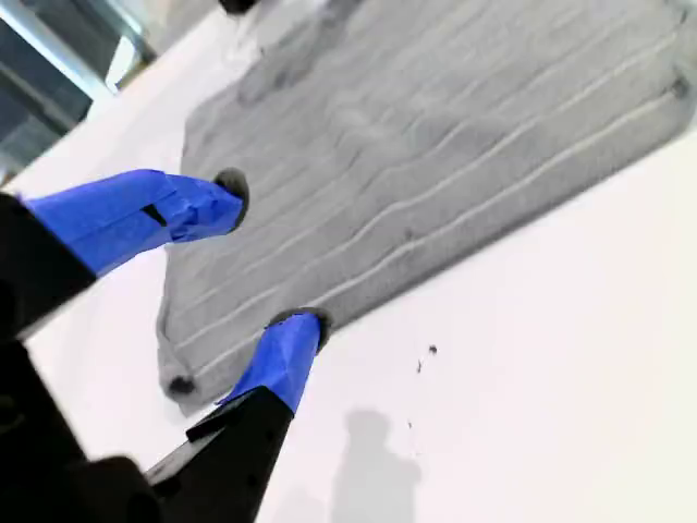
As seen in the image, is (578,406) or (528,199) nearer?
(578,406)

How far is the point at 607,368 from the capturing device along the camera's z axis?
0.16 m

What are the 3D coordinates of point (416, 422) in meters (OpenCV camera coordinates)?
(0.023, 0.058, 0.179)

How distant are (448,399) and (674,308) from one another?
0.08 metres

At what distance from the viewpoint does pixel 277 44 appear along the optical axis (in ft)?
1.36

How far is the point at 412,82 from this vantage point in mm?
279

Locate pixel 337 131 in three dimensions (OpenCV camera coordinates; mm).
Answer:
(-9, -78, 295)

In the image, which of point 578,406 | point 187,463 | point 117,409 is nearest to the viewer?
point 187,463

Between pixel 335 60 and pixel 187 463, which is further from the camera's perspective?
pixel 335 60

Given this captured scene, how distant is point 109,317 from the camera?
0.33 meters

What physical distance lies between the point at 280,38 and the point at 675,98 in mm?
318

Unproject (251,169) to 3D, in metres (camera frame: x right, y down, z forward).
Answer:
(-0.068, -0.061, 0.327)

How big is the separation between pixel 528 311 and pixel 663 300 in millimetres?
42

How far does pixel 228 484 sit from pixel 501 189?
0.545ft

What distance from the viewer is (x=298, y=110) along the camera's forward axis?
0.33 meters

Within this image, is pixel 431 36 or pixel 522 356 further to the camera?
pixel 431 36

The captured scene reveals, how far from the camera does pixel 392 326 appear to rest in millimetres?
205

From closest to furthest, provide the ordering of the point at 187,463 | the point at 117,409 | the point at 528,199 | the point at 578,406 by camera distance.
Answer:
the point at 187,463 < the point at 578,406 < the point at 528,199 < the point at 117,409

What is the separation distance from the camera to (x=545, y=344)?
16.9 cm

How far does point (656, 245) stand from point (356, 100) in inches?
7.45

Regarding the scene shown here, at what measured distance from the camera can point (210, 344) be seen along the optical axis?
0.831ft

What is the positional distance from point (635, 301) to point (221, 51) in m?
0.44

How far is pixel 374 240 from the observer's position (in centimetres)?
23.0
